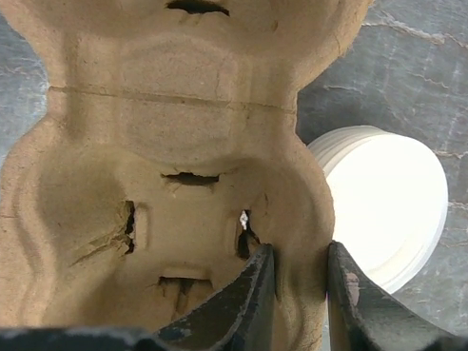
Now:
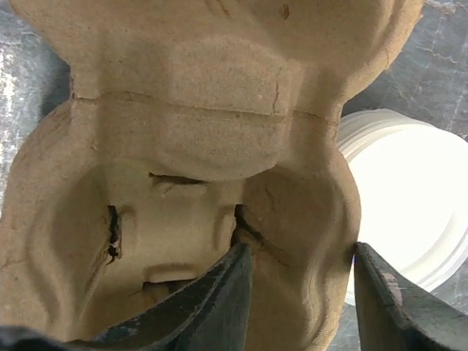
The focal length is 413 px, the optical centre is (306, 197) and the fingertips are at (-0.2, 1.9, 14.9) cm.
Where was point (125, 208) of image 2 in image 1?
[140, 204]
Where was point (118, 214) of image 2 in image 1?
[134, 209]
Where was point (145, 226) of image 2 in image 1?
[158, 223]
